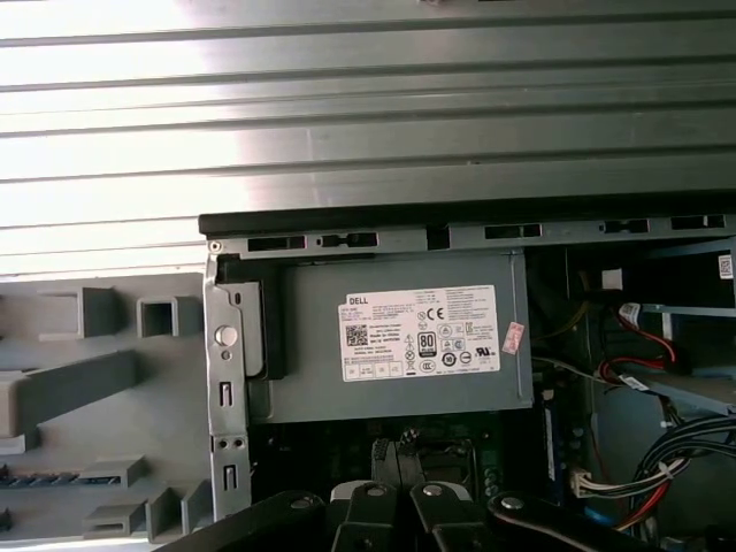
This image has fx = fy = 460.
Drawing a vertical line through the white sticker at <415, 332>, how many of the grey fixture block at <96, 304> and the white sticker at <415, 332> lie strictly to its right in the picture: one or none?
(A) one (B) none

B

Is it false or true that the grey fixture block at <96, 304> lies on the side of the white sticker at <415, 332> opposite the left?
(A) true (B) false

B

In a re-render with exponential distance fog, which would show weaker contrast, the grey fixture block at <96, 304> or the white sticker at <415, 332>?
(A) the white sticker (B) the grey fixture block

B

